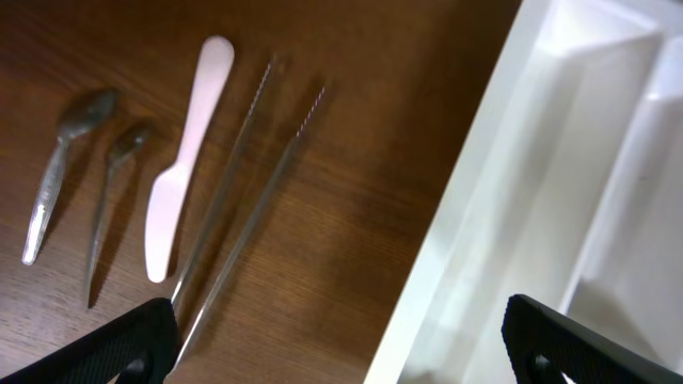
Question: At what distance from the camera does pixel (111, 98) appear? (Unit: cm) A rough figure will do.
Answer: 24 cm

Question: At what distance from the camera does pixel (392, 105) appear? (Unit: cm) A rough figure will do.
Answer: 25 cm

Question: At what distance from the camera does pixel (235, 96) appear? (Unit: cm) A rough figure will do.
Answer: 25 cm

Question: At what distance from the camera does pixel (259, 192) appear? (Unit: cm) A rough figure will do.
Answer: 24 cm

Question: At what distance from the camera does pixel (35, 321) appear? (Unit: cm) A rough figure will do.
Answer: 23 cm

